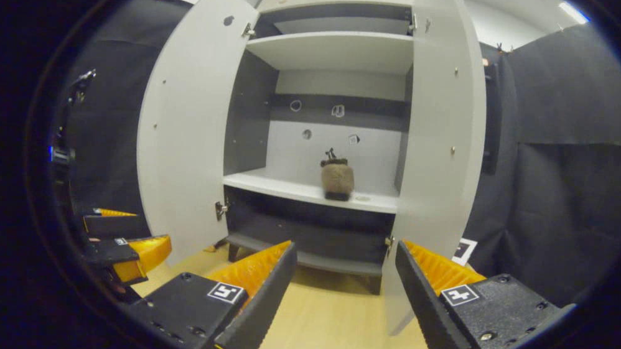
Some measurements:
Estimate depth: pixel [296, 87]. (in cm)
About 68.2 cm.

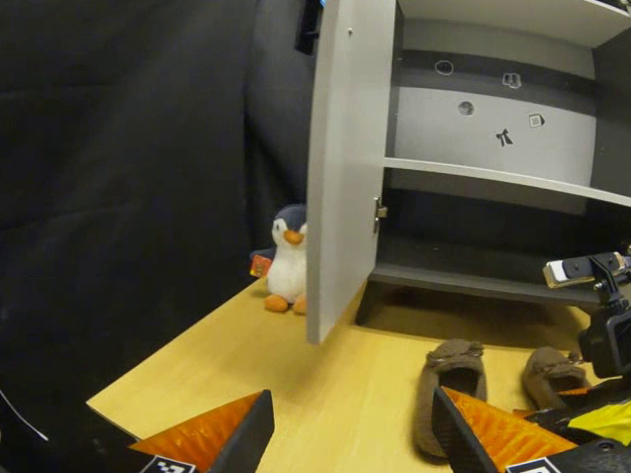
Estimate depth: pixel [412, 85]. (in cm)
About 62.7 cm.

